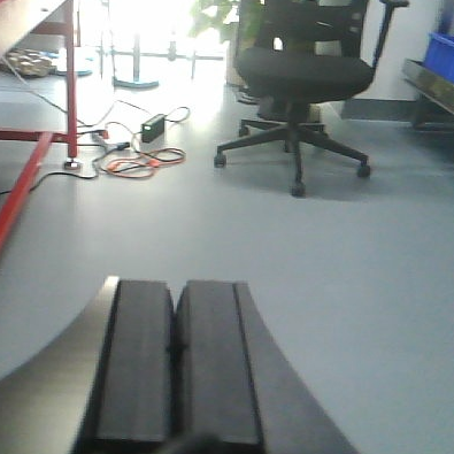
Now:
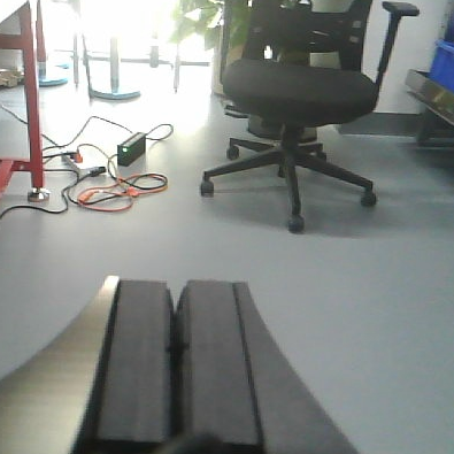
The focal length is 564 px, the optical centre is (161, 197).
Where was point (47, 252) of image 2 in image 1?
[78, 213]
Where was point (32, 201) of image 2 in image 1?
[67, 169]
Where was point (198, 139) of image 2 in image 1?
[212, 121]
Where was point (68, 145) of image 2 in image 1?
[96, 125]
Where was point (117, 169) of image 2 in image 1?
[141, 144]
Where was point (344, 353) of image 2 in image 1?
[337, 297]
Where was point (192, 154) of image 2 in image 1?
[207, 133]
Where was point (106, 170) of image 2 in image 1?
[130, 145]
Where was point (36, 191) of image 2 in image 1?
[70, 160]
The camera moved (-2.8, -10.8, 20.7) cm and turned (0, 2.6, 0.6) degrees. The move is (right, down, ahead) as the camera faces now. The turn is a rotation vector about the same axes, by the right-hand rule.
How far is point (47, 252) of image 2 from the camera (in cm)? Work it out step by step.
Match in image 1: (78, 213)
Lens distortion: small
Corrected for the turn = (78, 213) rotated by (0, -2.6, -0.6) degrees = (52, 214)
Disparity in y = 214 - 252 = -38 px
Pixels from centre = 214 - 197 = 17 px
Depth = (focal length * move down - pixels from centre * move ahead) / disparity = (564 * (-10.8) - 17 * 20.7) / (-38) = (-6091.2 - 351.9) / (-38) = -6443.1 / (-38) = 169.6 cm
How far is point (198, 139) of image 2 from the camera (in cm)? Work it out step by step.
Match in image 1: (212, 121)
Lens distortion: small
Corrected for the turn = (212, 121) rotated by (0, -2.6, -0.6) degrees = (185, 121)
Disparity in y = 121 - 139 = -18 px
Pixels from centre = 121 - 197 = -76 px
Depth = (focal length * move down - pixels from centre * move ahead) / disparity = (564 * (-10.8) - (-76) * 20.7) / (-18) = (-6091.2 - (-1573.2)) / (-18) = -4518 / (-18) = 251.0 cm
